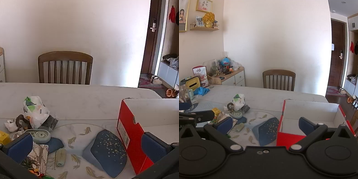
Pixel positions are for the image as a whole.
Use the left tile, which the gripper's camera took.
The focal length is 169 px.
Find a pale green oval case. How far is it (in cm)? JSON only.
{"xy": [41, 136], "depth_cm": 45.7}
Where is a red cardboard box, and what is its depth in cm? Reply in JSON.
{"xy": [130, 137], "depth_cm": 42.7}
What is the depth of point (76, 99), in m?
0.70
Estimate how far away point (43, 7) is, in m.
1.22
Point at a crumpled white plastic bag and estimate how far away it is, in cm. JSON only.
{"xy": [35, 111], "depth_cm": 48.7}
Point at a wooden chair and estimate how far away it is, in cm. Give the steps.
Position in the image: (65, 67)
Edges: (38, 66), (91, 68)
Size in pixels = sqrt((91 - 38)^2 + (68 - 66)^2) = 53 px
Real size ≈ 44.3 cm
Distance from the camera = focal length * real size / size in pixels = 169 * 44.3 / 53 = 141.3 cm
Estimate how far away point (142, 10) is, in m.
1.34
